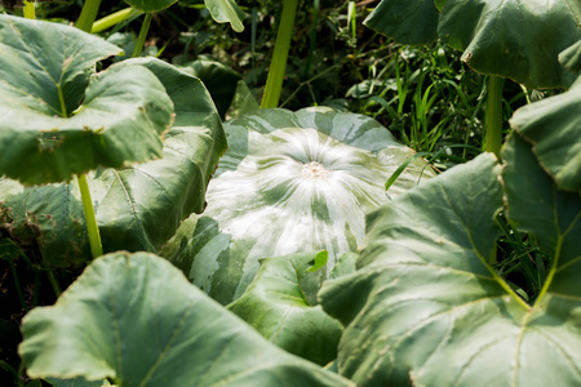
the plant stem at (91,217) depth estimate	1109 millimeters
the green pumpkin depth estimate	1326 millimeters
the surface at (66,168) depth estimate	985 millimeters
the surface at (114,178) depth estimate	1189 millimeters
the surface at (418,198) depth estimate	1025 millimeters
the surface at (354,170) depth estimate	1389 millimeters
